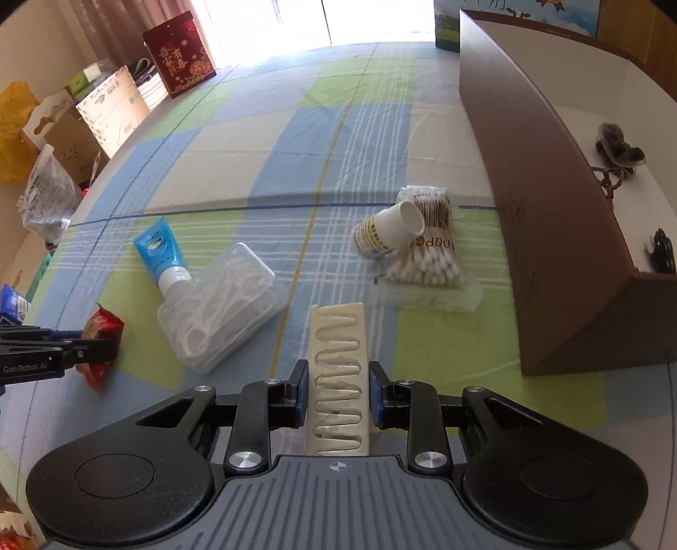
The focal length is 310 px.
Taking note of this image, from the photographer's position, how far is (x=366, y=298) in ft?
0.701

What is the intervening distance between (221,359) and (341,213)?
14.8 centimetres

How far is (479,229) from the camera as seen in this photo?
0.740ft

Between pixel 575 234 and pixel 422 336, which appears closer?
pixel 575 234

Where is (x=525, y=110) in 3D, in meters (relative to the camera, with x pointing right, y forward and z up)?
(0.108, 0.137, 0.106)

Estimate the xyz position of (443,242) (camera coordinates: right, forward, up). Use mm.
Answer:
(68, 195, 33)

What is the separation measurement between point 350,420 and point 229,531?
0.270ft

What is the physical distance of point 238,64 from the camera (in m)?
0.526

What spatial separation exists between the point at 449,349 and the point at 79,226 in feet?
1.640

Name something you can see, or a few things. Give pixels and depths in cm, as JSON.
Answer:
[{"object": "cream plastic hair clip", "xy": [339, 381], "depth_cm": 12.5}, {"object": "brown cardboard box", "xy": [546, 220], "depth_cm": 13.3}]

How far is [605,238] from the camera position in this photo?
0.079 m

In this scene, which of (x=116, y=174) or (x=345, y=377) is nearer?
(x=345, y=377)

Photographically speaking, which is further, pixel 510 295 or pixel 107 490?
pixel 510 295

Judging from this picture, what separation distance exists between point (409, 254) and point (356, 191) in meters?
0.096

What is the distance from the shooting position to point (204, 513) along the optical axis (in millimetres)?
41

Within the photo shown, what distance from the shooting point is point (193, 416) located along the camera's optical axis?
2.81 inches

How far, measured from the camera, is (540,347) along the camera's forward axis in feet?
0.465

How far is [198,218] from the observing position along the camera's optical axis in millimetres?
290
